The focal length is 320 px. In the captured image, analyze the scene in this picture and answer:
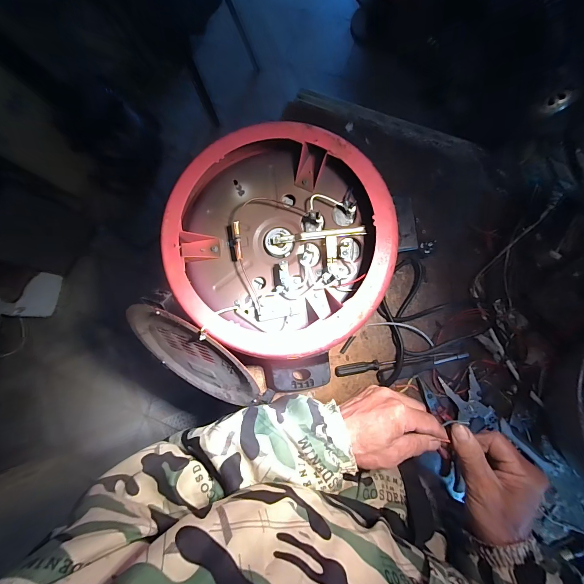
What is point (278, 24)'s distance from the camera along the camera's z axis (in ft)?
5.457

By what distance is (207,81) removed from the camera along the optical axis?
146.8 cm

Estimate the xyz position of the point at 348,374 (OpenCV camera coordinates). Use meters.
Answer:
(0.104, 0.151, 0.579)

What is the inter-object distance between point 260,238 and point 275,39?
66.87 inches

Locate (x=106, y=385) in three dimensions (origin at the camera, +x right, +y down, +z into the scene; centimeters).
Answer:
(-89.6, 45.3, 153.5)

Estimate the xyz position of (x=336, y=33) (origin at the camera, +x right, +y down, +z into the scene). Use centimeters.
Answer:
(23.2, -136.4, 167.4)

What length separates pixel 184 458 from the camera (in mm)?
328

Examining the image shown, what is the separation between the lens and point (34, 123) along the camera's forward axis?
1337mm

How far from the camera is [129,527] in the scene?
0.775 ft

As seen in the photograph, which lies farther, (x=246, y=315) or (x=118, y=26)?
(x=118, y=26)

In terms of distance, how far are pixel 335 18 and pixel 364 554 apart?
2.225 m

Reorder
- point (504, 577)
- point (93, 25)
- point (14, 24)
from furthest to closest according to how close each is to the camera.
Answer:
1. point (93, 25)
2. point (14, 24)
3. point (504, 577)

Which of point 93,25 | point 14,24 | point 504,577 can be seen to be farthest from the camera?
point 93,25

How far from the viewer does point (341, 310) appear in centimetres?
40.4

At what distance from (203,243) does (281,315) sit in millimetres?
158

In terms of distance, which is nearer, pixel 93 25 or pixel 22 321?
pixel 93 25

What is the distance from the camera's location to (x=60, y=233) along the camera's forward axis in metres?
1.482

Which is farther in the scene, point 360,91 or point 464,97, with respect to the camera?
point 360,91

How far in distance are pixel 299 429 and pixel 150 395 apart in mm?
1333

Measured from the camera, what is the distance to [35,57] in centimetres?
125.5

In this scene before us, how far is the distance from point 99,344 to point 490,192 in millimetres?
1651

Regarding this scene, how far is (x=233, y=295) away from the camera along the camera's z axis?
46.9 cm

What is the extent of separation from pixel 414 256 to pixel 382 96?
135.6 cm
